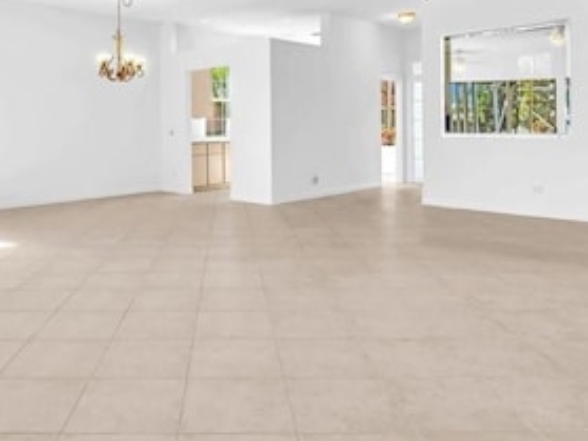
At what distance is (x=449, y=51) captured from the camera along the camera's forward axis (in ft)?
27.9

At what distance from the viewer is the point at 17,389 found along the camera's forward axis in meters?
2.65

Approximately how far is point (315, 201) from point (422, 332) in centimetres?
587

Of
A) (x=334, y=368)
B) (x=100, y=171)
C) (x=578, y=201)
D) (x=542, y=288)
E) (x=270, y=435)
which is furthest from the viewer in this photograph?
(x=100, y=171)

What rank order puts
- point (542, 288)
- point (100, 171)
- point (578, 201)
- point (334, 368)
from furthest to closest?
1. point (100, 171)
2. point (578, 201)
3. point (542, 288)
4. point (334, 368)

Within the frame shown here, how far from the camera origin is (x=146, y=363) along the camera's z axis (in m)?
2.98

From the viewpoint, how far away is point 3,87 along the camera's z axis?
798cm

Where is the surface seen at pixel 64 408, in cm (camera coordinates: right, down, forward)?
(-96, 77, 250)

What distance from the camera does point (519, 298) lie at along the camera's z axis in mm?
4304

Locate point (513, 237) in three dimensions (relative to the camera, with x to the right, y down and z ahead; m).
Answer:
(2.20, 0.12, 6.59)

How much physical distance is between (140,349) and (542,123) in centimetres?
641

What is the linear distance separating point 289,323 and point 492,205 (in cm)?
549

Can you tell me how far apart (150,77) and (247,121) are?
93.2 inches

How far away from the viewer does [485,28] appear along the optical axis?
26.6ft

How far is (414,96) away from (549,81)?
13.8 ft

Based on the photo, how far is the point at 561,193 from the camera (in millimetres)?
7844

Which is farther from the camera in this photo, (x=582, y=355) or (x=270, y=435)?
(x=582, y=355)

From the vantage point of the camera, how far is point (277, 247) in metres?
5.88

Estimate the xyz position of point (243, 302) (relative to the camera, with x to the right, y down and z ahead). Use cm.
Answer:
(-36, 52, 405)

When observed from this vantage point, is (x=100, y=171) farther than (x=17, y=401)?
Yes

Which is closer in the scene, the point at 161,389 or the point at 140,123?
the point at 161,389

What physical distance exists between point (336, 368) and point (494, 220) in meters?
5.21

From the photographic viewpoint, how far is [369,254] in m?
5.61
